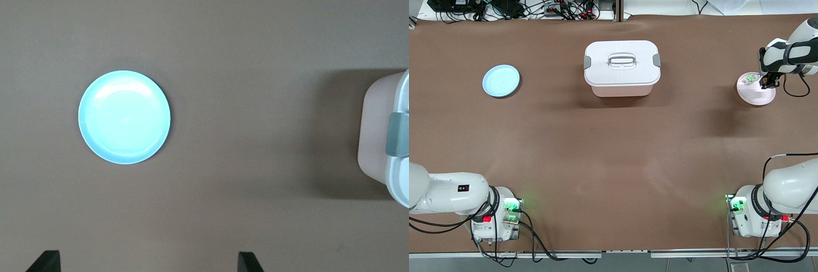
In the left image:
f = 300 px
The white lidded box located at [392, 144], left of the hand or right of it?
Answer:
right
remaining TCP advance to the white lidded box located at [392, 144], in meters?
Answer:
0.284 m
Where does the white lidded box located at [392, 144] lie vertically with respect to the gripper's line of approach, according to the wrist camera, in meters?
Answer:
up 0.054 m
